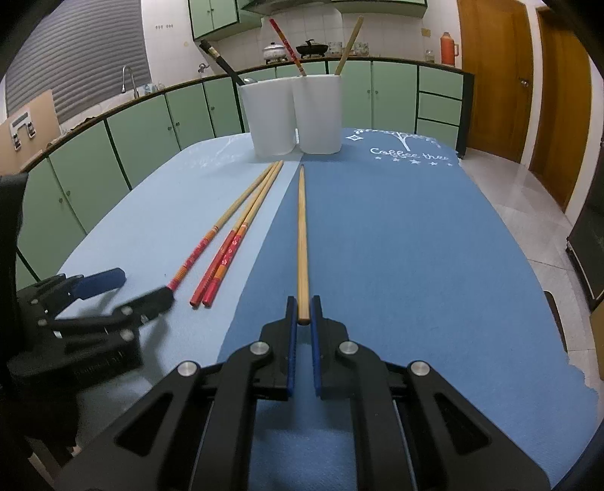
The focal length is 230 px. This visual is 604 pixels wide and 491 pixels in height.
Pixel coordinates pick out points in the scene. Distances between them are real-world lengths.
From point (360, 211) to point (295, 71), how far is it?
6.574ft

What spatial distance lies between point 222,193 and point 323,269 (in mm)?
175

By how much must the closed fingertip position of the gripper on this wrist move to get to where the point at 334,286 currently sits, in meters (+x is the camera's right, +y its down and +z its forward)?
(0.020, -0.010, 0.024)

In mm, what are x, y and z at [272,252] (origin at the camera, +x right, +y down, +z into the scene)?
(-24, 4, 184)

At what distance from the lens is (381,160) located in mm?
300

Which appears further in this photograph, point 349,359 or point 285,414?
point 285,414

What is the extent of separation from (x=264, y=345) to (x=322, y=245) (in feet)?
0.39

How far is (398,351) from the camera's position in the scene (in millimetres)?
114

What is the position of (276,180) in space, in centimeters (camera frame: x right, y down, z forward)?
(-3.3, -8.2, 27.7)

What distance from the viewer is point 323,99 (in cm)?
27.1

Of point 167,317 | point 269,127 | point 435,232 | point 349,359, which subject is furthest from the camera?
point 269,127

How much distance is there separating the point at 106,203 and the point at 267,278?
1504mm

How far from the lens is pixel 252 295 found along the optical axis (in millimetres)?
154

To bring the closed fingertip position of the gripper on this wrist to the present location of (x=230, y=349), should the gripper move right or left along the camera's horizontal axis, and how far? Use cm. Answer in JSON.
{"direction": "left", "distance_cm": 4.5}

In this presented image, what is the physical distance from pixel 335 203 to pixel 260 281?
0.11 metres

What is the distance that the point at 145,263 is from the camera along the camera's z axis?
190mm

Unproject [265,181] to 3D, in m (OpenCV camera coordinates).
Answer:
(-0.045, -0.079, 0.270)

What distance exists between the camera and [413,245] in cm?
17.5

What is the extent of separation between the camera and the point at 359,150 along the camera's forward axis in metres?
0.33

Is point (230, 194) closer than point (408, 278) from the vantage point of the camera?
No

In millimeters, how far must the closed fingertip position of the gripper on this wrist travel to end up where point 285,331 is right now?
42

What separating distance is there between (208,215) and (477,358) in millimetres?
270

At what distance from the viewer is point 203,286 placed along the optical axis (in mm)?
157

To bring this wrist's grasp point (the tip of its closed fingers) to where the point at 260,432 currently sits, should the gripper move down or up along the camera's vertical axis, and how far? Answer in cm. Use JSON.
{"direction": "down", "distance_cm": 5.6}

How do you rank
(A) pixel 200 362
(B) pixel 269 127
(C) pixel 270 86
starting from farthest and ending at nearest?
(B) pixel 269 127, (C) pixel 270 86, (A) pixel 200 362

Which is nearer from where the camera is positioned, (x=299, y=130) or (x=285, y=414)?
(x=285, y=414)

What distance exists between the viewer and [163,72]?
57.35 inches
